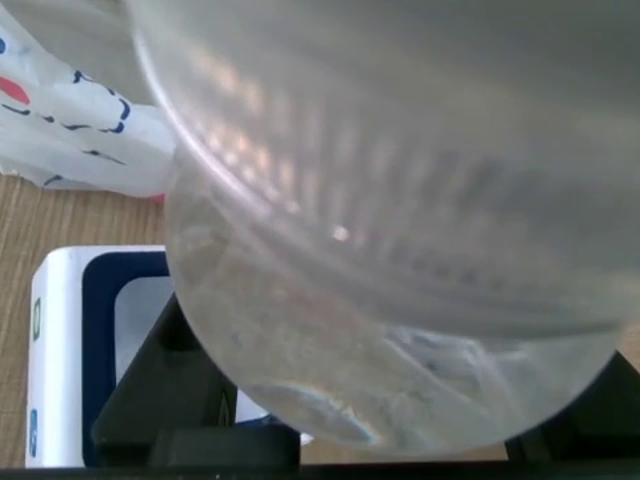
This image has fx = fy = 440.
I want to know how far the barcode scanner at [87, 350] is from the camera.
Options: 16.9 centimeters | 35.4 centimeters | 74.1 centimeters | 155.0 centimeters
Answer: 16.9 centimeters
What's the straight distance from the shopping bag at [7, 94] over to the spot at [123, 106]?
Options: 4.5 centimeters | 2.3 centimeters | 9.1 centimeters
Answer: 4.5 centimeters
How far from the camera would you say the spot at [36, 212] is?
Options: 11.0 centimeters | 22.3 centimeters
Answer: 22.3 centimeters
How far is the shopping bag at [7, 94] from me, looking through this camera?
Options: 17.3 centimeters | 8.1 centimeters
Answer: 17.3 centimeters
